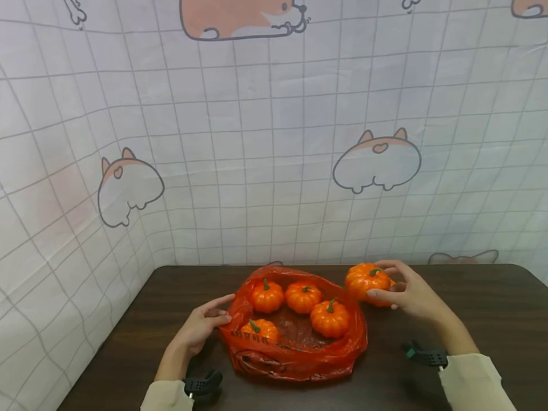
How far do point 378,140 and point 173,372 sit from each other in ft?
2.134

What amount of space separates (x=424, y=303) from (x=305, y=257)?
0.398 metres

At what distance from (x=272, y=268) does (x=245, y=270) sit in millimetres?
232

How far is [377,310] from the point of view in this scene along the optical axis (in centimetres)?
64.4

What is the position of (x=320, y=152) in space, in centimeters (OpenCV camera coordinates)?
(10.9, -13.7, 66.5)

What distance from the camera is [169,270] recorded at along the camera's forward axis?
857 millimetres

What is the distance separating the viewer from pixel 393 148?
2.191ft

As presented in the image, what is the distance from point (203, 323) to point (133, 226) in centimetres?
30.1

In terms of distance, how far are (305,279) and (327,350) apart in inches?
7.50

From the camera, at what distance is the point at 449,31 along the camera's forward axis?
0.555 metres

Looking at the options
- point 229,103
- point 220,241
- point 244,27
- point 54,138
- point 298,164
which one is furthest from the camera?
point 220,241

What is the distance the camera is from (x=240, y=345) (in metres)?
0.522

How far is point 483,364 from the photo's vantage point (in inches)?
15.16

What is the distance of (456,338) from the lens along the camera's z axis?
42.8 cm

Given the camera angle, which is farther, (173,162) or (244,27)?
(173,162)

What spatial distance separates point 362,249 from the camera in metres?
0.830

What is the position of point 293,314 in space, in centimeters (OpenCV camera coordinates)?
(4.3, 27.3, 64.2)

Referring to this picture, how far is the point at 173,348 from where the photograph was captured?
1.624ft

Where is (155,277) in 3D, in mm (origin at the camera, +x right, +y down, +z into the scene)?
(-339, 227, 810)

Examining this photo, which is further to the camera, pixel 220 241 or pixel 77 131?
pixel 220 241

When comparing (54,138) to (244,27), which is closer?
(54,138)

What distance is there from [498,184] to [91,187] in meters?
0.921

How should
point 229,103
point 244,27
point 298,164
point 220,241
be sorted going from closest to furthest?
1. point 244,27
2. point 229,103
3. point 298,164
4. point 220,241
